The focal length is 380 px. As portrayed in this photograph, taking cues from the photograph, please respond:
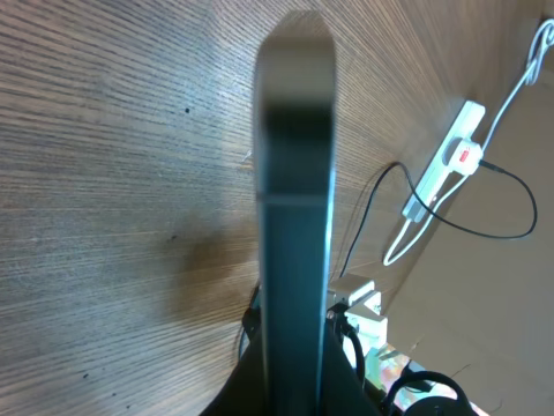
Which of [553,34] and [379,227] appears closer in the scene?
[379,227]

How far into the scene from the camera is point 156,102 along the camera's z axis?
17.5cm

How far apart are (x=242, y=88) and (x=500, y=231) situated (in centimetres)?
89.0

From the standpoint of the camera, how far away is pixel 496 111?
0.79 meters

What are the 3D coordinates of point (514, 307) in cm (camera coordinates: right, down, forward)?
(57.0, 24.0, 86.4)

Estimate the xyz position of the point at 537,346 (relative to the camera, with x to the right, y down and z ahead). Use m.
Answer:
(0.610, 0.323, 0.836)

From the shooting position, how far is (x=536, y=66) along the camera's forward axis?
0.76 metres

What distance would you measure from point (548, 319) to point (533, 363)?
11.1 centimetres

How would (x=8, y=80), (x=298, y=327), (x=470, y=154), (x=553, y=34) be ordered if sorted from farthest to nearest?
(x=553, y=34), (x=470, y=154), (x=8, y=80), (x=298, y=327)

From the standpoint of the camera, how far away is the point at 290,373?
0.06 metres

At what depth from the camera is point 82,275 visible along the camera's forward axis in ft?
0.64

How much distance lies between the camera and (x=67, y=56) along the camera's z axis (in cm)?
13.9

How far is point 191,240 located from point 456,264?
0.87 metres

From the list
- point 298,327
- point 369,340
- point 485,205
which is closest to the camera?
point 298,327

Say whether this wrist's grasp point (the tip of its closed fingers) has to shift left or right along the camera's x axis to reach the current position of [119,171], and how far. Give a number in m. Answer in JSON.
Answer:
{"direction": "left", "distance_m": 0.078}

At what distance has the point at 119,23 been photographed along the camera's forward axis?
0.479ft

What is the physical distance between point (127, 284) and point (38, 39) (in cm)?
13.7

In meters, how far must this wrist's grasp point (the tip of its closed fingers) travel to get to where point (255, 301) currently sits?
0.27

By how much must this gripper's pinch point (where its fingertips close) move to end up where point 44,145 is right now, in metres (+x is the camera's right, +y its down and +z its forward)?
(-0.094, -0.058, 0.054)

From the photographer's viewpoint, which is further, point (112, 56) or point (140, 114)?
point (140, 114)

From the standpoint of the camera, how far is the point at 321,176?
0.05m

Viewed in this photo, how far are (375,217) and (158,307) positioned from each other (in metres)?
0.34

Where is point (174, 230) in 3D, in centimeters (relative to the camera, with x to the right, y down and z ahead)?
(-6.1, 1.3, 22.8)

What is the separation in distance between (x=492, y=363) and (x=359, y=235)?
26.23 inches

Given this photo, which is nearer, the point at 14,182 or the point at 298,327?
the point at 298,327

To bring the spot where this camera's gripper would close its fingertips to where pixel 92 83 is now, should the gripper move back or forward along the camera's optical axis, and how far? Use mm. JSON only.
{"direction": "forward", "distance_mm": 55}

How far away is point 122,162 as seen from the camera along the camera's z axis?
17.8cm
